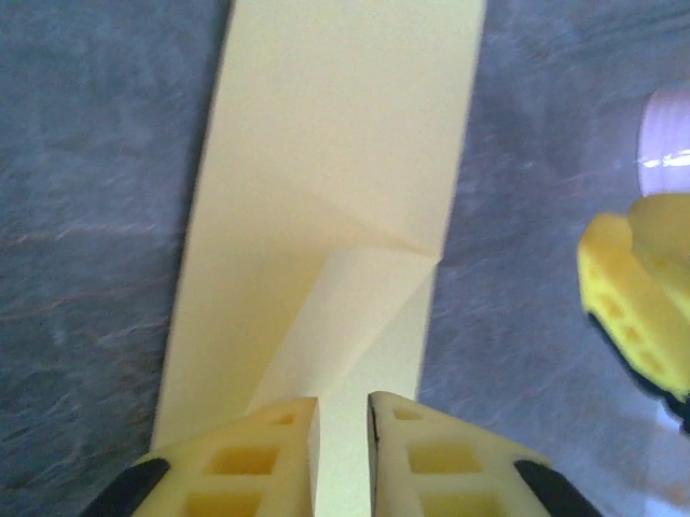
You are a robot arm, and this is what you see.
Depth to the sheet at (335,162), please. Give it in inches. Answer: ~4.8 inches
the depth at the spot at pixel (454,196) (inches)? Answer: ~6.5 inches
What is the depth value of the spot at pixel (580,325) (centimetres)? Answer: ~28.2 centimetres
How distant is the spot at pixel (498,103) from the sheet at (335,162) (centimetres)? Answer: ~10.0 centimetres
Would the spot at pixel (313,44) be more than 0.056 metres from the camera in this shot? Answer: yes
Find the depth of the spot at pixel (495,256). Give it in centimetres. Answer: ~19.1 centimetres
